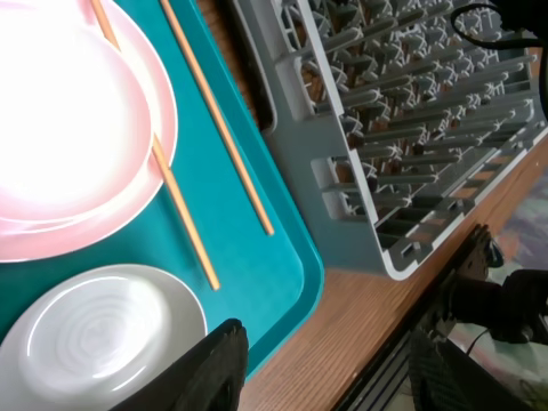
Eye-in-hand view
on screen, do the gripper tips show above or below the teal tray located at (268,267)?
Below.
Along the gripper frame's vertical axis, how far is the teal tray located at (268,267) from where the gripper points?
14.1 cm down.
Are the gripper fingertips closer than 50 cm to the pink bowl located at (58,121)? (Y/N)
Y.
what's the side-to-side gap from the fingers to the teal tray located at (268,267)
5.9 cm to the left.
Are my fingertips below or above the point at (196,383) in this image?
Above.
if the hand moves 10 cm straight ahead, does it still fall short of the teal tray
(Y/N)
Y.
